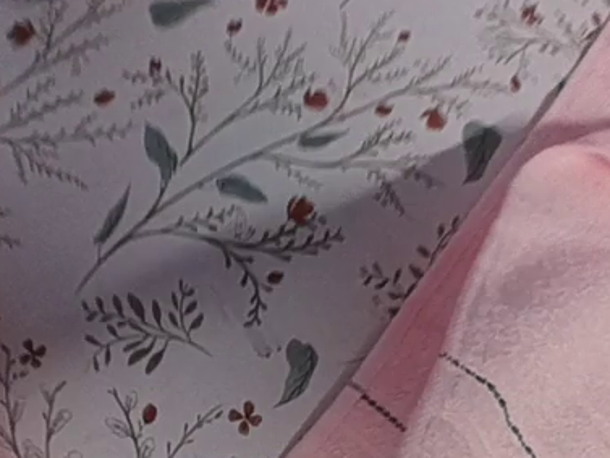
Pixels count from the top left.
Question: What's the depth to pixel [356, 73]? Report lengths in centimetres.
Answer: Roughly 25.2 cm.

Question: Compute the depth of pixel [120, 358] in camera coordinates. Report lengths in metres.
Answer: Roughly 0.210 m.

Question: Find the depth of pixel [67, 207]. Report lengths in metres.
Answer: Roughly 0.224 m.

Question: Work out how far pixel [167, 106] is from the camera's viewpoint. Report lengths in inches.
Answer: Roughly 9.4 in.

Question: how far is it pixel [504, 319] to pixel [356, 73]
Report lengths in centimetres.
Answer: Roughly 13.0 cm.

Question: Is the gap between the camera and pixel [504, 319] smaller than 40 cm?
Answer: Yes.

